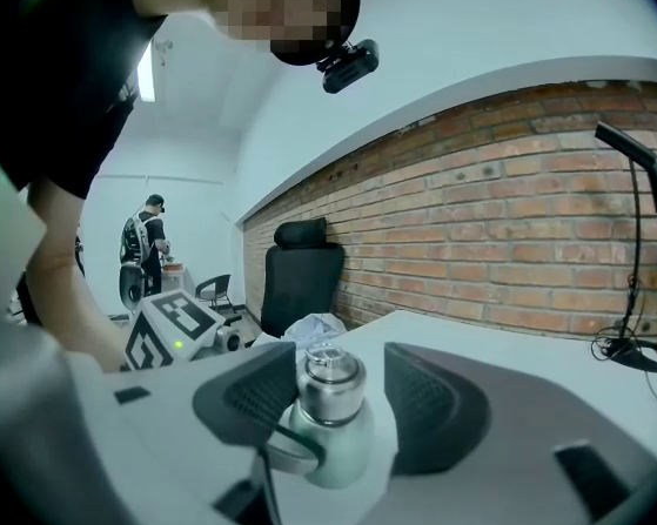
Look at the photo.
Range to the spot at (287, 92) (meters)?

1.072 metres from the camera.

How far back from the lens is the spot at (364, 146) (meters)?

It's about 0.715 metres away.

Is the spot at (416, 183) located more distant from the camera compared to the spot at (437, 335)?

Yep

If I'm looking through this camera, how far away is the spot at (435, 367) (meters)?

It's about 0.073 metres away.

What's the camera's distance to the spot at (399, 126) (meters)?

Depth: 0.519 metres.

